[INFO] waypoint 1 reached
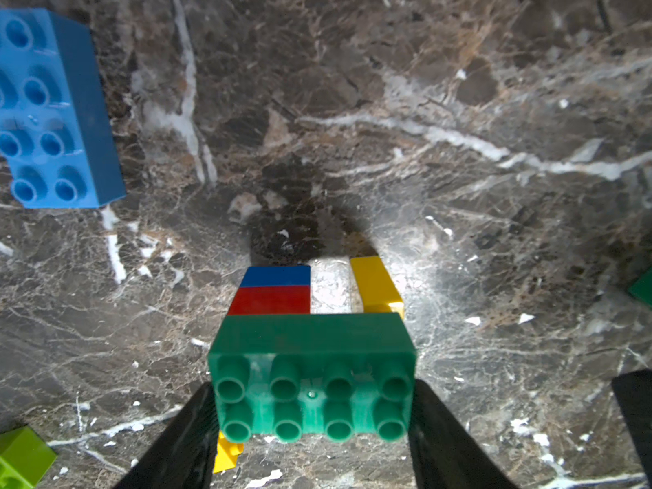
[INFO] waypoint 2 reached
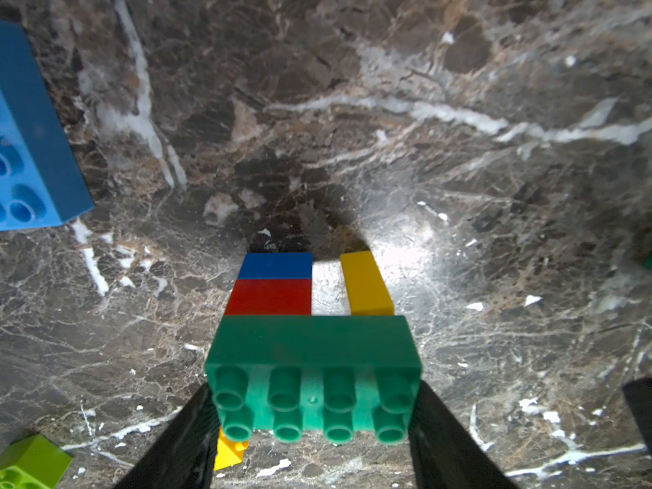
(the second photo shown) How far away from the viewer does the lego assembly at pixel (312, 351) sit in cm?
8.3 centimetres

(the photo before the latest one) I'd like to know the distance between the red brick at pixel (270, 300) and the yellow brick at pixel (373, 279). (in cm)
4.6 centimetres

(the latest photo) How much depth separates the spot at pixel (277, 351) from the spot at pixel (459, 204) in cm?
4.4 centimetres

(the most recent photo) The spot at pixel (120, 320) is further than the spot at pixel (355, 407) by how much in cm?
5.6 centimetres

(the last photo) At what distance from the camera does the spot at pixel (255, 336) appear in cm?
8.7 centimetres

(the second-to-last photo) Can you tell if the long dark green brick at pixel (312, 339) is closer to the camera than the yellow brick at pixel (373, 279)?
yep

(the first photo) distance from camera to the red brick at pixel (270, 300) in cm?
10.8 centimetres

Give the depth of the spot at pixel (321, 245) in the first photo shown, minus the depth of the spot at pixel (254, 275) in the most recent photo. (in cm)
2.4 centimetres

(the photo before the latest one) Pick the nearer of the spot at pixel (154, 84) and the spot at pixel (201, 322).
the spot at pixel (154, 84)

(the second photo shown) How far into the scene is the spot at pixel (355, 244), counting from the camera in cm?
13.2 centimetres

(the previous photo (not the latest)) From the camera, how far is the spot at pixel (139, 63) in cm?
10.5 centimetres

